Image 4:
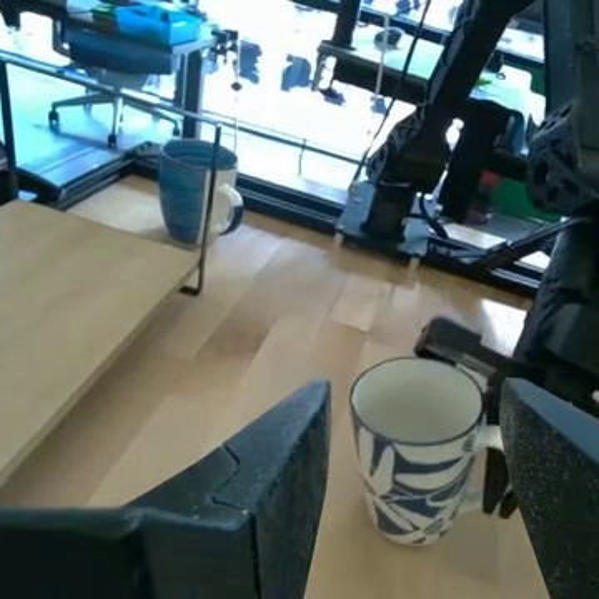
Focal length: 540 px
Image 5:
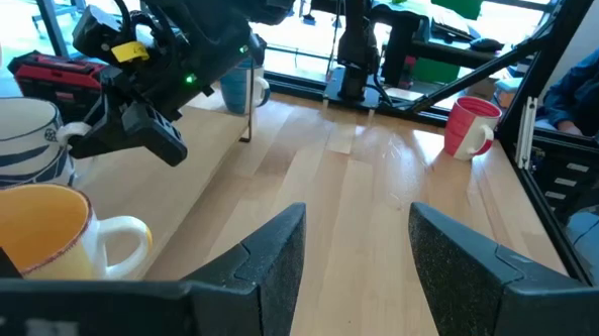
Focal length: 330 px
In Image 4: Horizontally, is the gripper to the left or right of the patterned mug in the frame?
left

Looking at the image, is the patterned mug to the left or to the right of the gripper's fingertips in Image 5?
left

